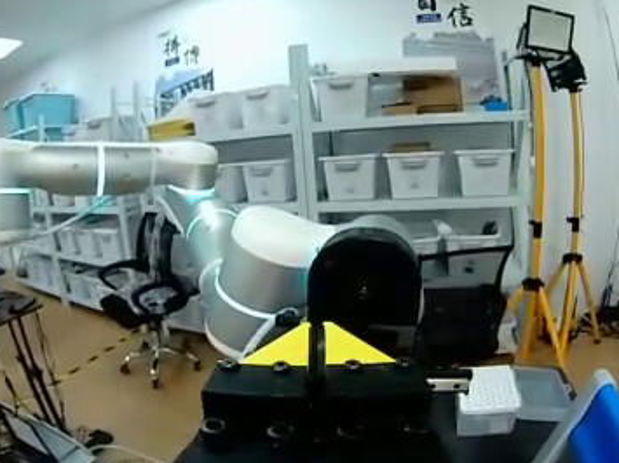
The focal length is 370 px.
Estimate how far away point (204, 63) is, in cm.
260.6
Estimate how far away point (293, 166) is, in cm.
201.4
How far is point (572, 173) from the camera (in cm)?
190.5
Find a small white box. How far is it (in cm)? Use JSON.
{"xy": [349, 174], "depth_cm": 184.8}
